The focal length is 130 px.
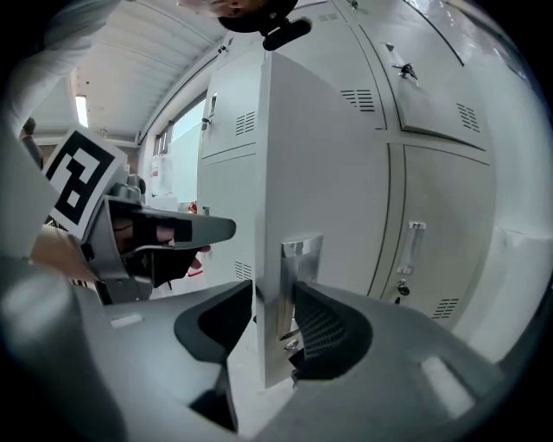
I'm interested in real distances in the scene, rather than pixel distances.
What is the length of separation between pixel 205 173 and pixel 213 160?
6.2 cm

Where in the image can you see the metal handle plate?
(298, 276)

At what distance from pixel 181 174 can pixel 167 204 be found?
103.3 centimetres

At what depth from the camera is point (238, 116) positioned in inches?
12.75

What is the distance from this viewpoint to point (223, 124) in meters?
0.353

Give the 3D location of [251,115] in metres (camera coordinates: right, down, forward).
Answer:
(-0.066, -0.285, 0.303)

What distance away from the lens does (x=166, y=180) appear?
1.096m

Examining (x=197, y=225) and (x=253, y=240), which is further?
(x=253, y=240)

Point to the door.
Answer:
(328, 173)

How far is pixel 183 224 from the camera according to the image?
0.099 m

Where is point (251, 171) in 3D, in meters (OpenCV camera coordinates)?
(-0.062, -0.121, 0.323)

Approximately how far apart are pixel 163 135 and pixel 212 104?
135.05 inches

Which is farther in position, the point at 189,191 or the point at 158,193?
the point at 189,191

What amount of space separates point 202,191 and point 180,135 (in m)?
2.521

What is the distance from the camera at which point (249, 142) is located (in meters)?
0.316

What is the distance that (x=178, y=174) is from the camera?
1912 mm

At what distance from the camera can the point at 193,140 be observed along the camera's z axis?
63.83 inches

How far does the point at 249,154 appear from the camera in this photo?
0.320m

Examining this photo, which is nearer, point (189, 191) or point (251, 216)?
point (251, 216)
